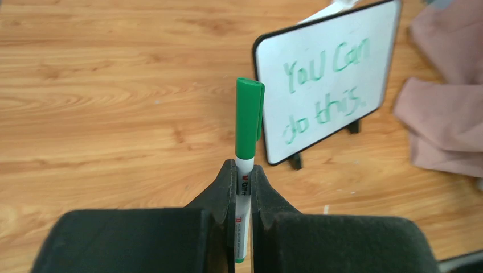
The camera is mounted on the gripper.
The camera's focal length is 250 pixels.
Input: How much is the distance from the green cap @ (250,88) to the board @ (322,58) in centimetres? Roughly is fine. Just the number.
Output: 30
